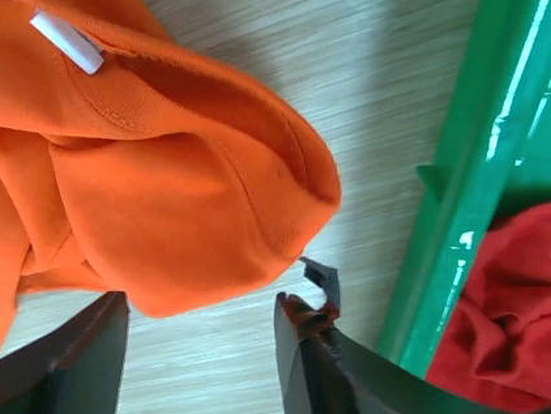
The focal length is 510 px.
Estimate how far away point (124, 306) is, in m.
0.15
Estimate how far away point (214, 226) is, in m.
0.18
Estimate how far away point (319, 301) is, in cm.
26.1
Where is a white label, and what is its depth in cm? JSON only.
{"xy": [65, 42], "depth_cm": 16.9}
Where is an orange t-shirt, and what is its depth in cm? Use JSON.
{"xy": [50, 127], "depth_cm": 17.5}
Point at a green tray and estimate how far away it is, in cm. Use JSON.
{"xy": [481, 153], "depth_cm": 14.1}
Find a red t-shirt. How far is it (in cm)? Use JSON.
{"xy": [546, 310], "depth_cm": 22.4}
